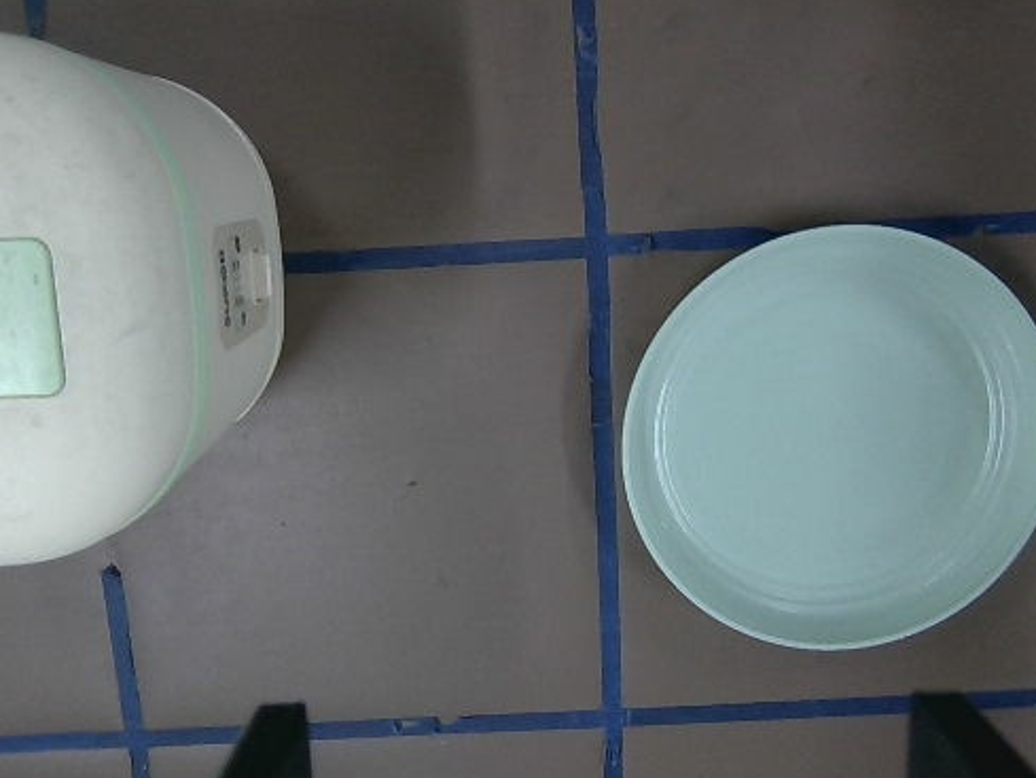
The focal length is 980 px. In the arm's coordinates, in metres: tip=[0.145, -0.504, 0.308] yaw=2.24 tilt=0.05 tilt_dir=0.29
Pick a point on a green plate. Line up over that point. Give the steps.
Green plate: pixel (844, 416)
Spot straight below the gripper: (569, 392)
Gap right in the image ≈ 0.129 m
Gap up in the image ≈ -0.013 m
Image right, in the arm's axes = (cos(yaw), sin(yaw)) = (cos(2.24), sin(2.24)) = (-0.620, 0.784)
Image up, in the arm's axes = (-sin(yaw), cos(yaw)) = (-0.784, -0.620)
Move = gap right · image right + gap up · image up = 0.129 · (-0.620, 0.784) + (-0.013) · (-0.784, -0.620) = (-0.070, 0.109) m
New position = tip + move = (0.145, -0.504) + (-0.070, 0.109) = (0.075, -0.395) m
Distance to move = √((-0.070)² + 0.109²) = 0.130 m
Lined up before the move (within 0.02 m)? 0.130 ≥ 0.02, so no
